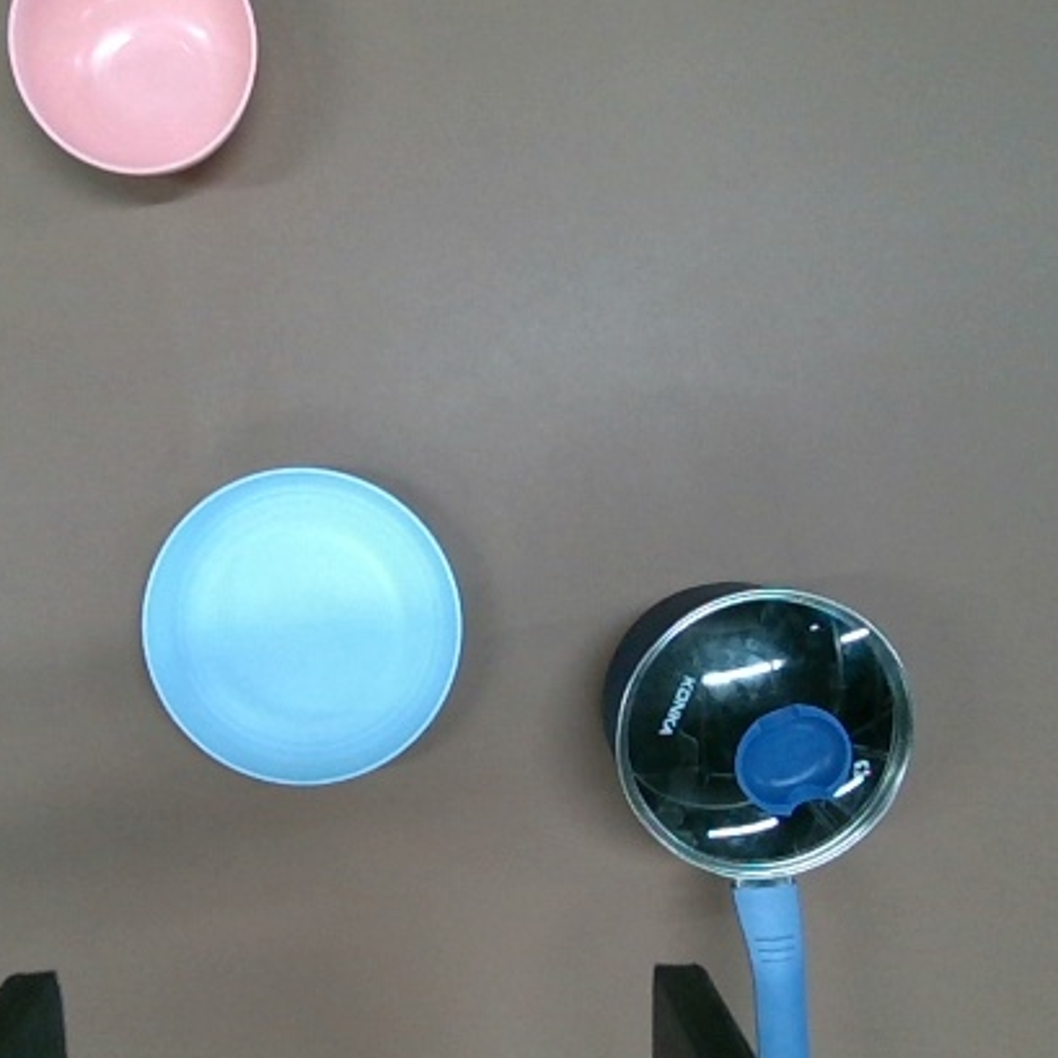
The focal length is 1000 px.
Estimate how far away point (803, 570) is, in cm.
64.6
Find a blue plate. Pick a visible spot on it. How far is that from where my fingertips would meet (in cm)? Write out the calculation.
Where the fingertips would meet: at (359, 986), depth ≈ 16.4 cm
Blue plate: at (303, 627), depth ≈ 65.0 cm
Ahead = object depth − fingertip depth = 65.0 − 16.4 = 48.6 cm
Right of the fingertips ≈ -6.8 cm
Down from the fingertips ≈ -5.7 cm
Straight-line distance = √(ahead² + right² + down²) = √(48.6² + (-6.8)² + (-5.7)²) = 49.4 cm
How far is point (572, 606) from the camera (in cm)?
65.1
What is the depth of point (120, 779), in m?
0.670
